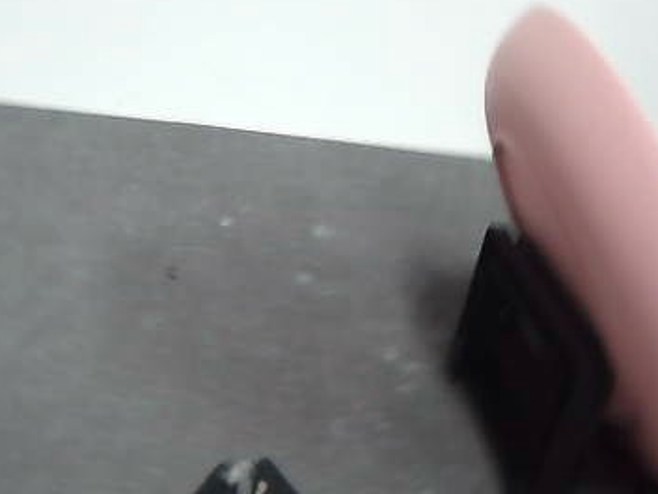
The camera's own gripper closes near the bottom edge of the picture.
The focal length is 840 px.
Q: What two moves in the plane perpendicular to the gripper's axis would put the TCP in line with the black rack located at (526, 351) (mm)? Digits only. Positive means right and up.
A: [112, -72]
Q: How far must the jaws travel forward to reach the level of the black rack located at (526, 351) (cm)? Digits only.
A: 20.4
